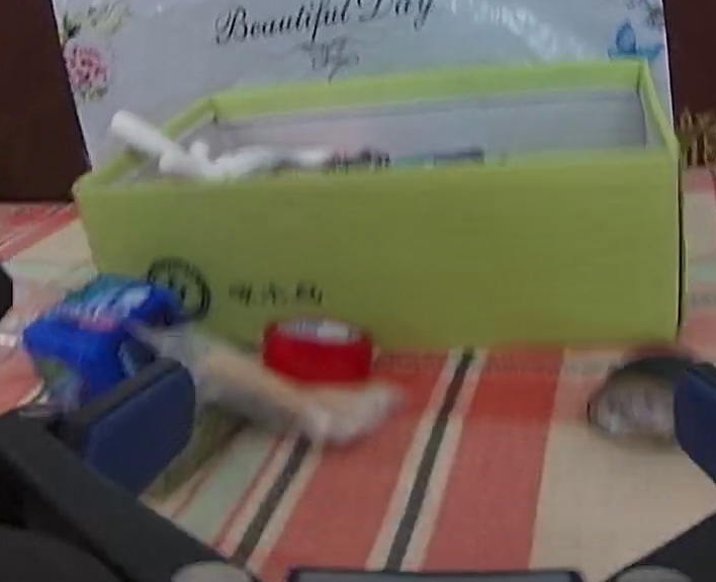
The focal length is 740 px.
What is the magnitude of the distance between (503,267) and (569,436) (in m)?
0.076

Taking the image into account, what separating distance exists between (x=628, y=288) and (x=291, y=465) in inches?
5.90

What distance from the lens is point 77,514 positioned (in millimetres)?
72

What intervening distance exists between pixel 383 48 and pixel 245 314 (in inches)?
9.69

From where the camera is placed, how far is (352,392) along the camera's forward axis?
0.294m

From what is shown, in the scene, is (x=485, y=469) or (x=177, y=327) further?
(x=177, y=327)

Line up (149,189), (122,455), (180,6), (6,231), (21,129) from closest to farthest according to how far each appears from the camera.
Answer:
(122,455)
(149,189)
(180,6)
(6,231)
(21,129)

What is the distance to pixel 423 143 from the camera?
17.40 inches

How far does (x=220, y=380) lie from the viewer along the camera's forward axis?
0.281 metres

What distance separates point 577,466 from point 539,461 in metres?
0.014

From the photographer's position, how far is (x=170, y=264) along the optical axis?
0.348 metres

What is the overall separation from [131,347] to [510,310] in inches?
6.17

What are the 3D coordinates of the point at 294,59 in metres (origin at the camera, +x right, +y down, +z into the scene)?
(-0.048, -0.168, 0.531)

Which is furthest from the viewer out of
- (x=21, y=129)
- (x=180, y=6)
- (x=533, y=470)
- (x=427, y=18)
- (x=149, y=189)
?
(x=21, y=129)

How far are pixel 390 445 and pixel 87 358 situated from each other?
0.122 m

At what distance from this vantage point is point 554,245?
29.0 cm

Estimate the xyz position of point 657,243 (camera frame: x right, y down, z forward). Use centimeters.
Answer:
(11.7, -1.7, 27.8)

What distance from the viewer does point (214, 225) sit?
1.080 ft

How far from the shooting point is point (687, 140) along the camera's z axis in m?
0.468

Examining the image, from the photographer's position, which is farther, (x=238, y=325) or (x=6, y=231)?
(x=6, y=231)

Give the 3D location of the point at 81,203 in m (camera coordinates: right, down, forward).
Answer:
(-0.135, -0.039, 0.347)

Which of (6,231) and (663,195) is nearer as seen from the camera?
(663,195)

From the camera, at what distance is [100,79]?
589mm
